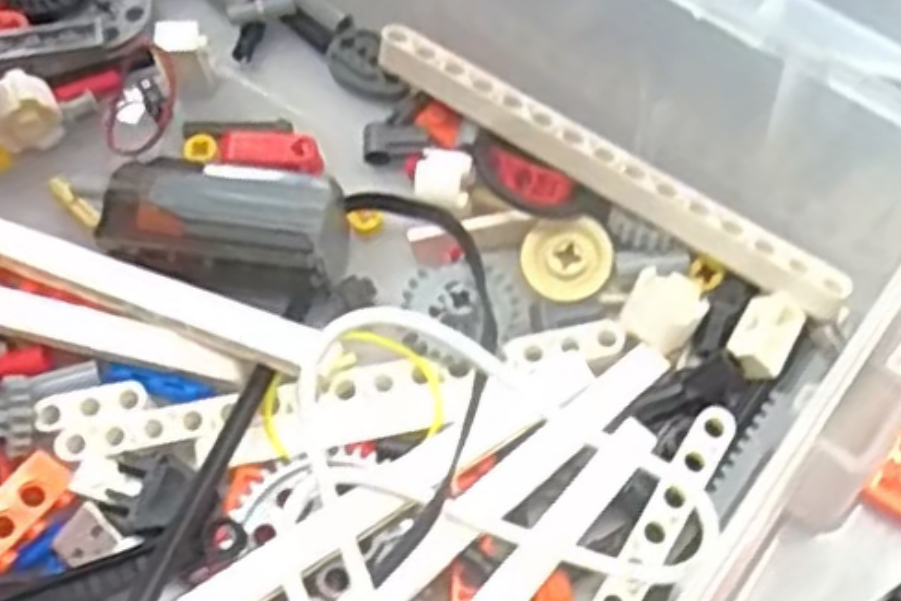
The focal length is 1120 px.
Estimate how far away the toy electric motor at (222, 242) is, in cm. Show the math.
Edge pixels: (98, 220), (348, 250)
True span ~ 5.3 cm
Span in pixels = sqrt((348 - 98)**2 + (250 - 220)**2) = 252 px
Depth = focal length * true span / span in pixels = 1120 * 5.3 / 252 = 23.6 cm
